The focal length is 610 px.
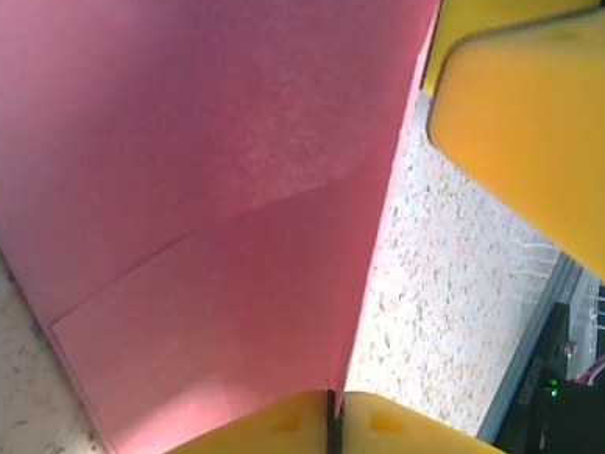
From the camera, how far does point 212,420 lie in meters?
0.12

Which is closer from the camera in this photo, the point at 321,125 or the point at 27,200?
the point at 27,200

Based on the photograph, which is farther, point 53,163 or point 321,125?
point 321,125

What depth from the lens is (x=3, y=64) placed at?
0.07 meters

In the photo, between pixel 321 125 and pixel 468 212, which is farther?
pixel 468 212

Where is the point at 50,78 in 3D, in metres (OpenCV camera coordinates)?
(-0.033, -0.019, 0.079)

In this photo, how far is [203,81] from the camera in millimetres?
97

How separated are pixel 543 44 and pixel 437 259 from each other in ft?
0.51

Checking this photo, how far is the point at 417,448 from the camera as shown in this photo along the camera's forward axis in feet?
0.24

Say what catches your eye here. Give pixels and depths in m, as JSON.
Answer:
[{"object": "paper", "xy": [186, 111], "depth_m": 0.096}]

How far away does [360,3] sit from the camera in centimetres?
10.4

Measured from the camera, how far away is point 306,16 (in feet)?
0.33

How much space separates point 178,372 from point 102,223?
0.03 meters

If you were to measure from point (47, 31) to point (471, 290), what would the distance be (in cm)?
21.9

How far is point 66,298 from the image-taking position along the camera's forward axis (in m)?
0.09

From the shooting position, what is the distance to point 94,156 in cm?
8.7

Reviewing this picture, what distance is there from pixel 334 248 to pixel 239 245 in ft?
0.06

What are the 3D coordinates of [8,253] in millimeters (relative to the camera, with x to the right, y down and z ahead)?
(-38, 3, 80)
